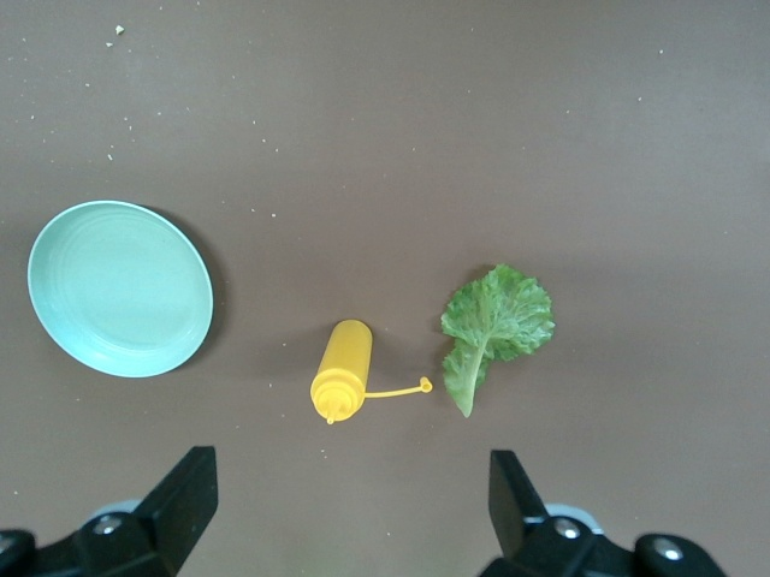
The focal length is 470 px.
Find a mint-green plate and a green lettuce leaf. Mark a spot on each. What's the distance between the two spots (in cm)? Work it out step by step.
Mint-green plate: pixel (118, 281), depth ≈ 51.8 cm
Green lettuce leaf: pixel (498, 319), depth ≈ 51.1 cm
Gap across the image ≈ 42.5 cm
Depth gap = 51.8 − 51.1 = 0.7 cm
Total distance = √(gap across the image² + depth gap²) = √(42.5² + 0.7²) = 42.5 cm
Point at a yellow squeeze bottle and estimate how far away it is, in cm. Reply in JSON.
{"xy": [338, 390], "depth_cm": 39.1}
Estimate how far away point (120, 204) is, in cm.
47.5
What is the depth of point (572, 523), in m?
0.104
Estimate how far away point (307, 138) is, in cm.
48.0
